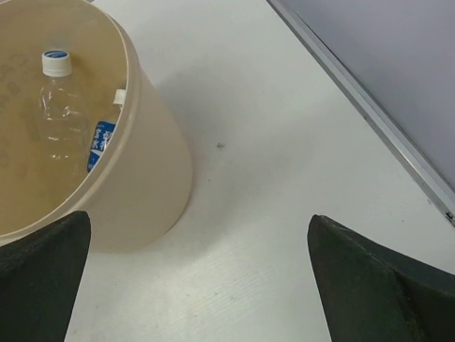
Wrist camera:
Q1. Swiping the metal rail at x=395, y=152 away from the gripper: right or left, from the camera's view?
A1. right

Q2. To get the metal rail at x=395, y=152 out of the picture by the shortest sideways route, do I slide it right or left?
A2. right

Q3. With columns numbered from the right edge, is the column shift that would bring the bin at x=146, y=186 to the centre positive or negative?
A3. negative

